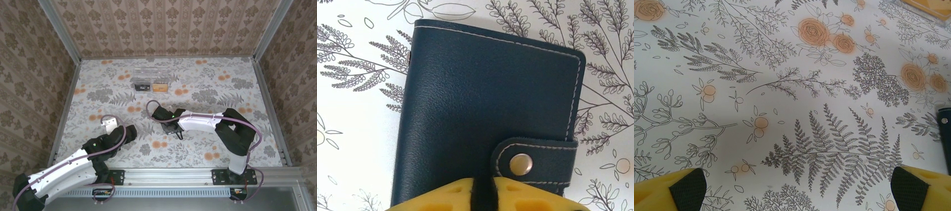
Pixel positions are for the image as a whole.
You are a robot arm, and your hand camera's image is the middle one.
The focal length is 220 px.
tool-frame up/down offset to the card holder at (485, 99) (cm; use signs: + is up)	3
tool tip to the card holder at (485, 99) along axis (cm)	2
